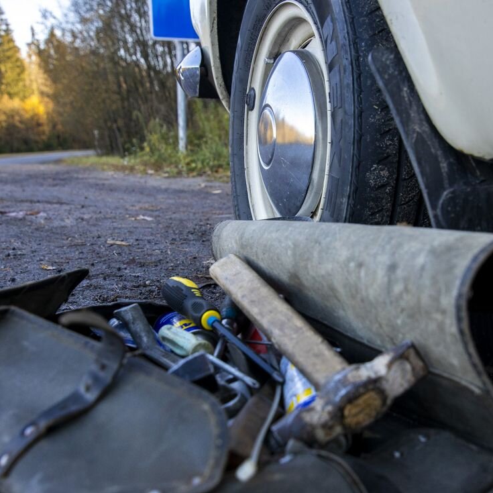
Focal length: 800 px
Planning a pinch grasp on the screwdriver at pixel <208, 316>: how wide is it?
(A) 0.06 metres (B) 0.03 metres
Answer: B
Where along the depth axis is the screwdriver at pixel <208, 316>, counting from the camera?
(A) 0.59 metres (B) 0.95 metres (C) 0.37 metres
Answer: B
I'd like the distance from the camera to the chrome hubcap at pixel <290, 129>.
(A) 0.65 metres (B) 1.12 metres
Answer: B
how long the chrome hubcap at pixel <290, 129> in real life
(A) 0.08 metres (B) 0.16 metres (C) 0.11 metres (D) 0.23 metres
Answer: D
